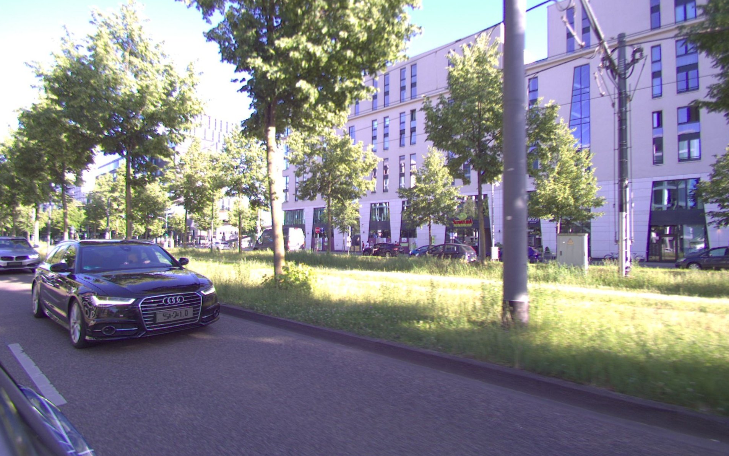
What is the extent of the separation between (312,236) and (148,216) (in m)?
21.4

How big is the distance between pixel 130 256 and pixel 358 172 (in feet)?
55.3

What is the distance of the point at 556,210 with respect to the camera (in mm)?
25717

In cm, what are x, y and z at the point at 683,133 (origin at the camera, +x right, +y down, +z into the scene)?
(2653, -766, 3215)

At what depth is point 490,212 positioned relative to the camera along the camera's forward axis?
140 feet

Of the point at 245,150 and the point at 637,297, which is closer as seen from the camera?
the point at 637,297

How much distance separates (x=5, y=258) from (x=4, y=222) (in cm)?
3638

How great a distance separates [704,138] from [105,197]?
71.5m

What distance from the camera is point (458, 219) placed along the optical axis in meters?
45.1

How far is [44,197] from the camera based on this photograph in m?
26.4

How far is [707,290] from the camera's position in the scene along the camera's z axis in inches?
415

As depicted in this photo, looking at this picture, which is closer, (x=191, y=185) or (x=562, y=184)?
(x=562, y=184)

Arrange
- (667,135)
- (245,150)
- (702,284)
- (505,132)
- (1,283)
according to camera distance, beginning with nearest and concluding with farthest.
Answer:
(505,132) → (702,284) → (1,283) → (245,150) → (667,135)

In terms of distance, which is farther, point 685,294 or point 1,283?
point 1,283

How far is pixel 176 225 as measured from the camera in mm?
64903

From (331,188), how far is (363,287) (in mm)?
14253

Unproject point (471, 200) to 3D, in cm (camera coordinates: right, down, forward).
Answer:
(1301, -329, 4672)

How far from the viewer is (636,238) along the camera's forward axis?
528 inches

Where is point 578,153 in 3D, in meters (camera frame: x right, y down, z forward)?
(14.55, -4.90, 26.15)

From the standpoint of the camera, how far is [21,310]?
7.61 metres

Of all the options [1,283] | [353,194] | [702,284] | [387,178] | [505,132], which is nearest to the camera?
[505,132]

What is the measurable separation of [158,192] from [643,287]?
4517 centimetres

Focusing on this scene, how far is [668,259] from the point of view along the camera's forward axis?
34.0m
